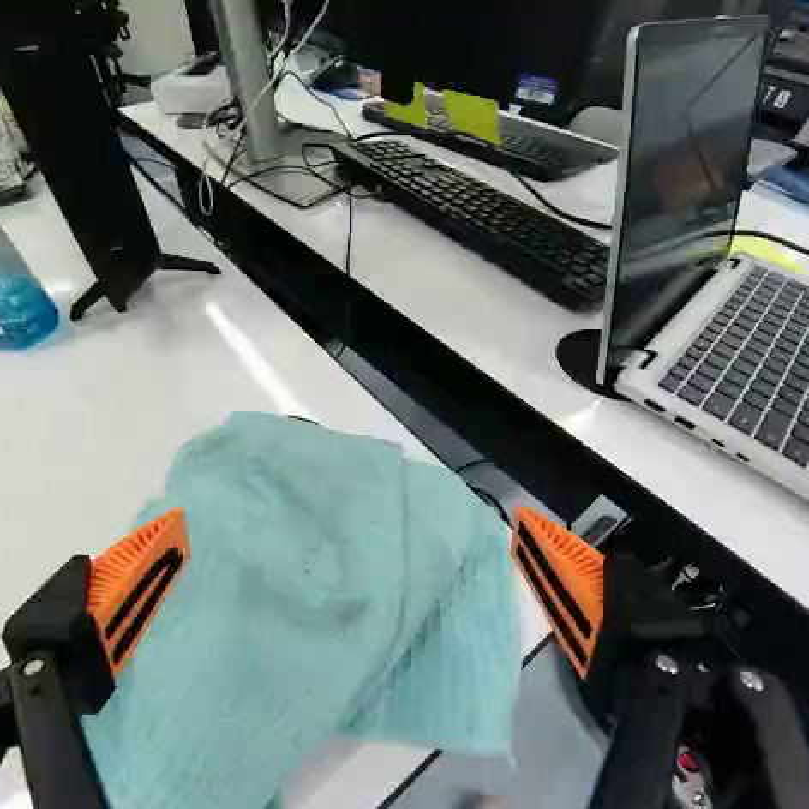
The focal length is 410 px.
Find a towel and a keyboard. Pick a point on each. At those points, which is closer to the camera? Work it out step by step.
Towel: pixel (338, 604), depth ≈ 20.0 cm
Keyboard: pixel (761, 369), depth ≈ 32.4 cm
Depths: 20.0 < 32.4
Answer: towel
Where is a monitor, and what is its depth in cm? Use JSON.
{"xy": [693, 72], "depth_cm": 26.2}
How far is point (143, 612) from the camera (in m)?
0.146
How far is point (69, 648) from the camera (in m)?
0.110
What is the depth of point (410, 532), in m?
0.215
